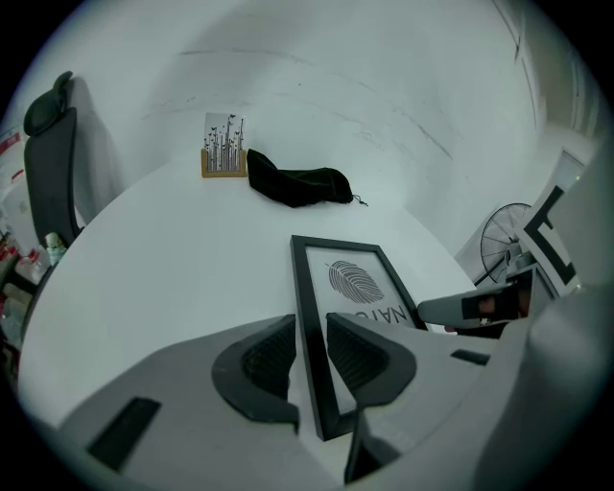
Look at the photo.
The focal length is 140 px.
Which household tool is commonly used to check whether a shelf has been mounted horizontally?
A spirit level
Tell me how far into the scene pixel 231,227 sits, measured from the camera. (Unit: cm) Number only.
19.1
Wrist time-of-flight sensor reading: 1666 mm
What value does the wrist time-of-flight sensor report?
The wrist time-of-flight sensor reports 1666 mm.
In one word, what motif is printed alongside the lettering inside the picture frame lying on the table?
Leaf
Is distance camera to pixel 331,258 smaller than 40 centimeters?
Yes
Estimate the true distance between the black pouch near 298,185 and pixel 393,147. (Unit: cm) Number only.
40.2
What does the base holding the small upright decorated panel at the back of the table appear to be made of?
The base appears to be made of wood.
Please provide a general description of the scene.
A gripper is positioned over a white table on which a dark picture frame lies flat. Farther back on the table are a black cloth item and a small upright decorative piece, with a pale wall behind them. A black chair stands to the left and a fan is visible to the right.
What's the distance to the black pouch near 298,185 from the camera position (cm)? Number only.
26.9
